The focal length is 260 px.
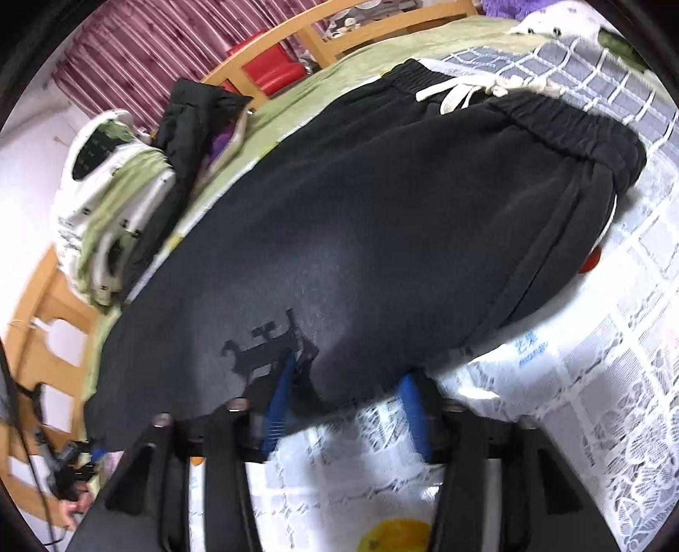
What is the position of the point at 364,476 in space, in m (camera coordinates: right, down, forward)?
(0.009, 0.087, 0.099)

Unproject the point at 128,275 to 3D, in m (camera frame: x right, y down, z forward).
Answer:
(-0.545, -0.034, 0.491)

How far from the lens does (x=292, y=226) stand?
17.1 centimetres

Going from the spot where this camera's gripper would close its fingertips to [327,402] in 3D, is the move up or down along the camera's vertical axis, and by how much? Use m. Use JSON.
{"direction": "down", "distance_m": 0.020}

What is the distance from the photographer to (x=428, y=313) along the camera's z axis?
0.351 ft

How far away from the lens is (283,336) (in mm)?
143

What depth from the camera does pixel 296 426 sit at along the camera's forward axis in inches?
5.11

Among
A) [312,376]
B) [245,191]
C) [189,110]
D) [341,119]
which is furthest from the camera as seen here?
[189,110]

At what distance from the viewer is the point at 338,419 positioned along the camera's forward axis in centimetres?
12.1

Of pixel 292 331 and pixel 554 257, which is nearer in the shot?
pixel 554 257

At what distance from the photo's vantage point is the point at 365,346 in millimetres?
115

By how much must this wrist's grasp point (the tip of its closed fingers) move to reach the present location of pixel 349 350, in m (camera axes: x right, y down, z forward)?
(0.001, -0.008, -0.011)

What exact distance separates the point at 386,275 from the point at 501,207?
0.07 meters

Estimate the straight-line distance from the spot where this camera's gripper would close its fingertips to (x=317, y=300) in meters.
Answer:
0.04

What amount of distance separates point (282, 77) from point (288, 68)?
0.369ft

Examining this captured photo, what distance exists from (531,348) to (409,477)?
0.08 meters

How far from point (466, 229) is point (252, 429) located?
0.12 metres

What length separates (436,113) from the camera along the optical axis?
0.18 meters

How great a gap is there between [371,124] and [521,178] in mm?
171

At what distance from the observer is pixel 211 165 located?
0.53m

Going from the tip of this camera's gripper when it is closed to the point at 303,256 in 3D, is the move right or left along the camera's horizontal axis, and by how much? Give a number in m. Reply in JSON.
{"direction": "left", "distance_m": 0.026}

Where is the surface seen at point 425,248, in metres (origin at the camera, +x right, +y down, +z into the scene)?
(0.038, -0.019, 0.120)

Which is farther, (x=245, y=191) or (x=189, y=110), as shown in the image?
(x=189, y=110)

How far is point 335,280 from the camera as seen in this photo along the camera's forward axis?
14.0 cm

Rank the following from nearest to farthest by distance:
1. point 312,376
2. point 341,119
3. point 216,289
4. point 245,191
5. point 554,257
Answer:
point 554,257
point 312,376
point 216,289
point 341,119
point 245,191

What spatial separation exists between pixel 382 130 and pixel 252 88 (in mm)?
779

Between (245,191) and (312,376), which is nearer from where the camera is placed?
(312,376)
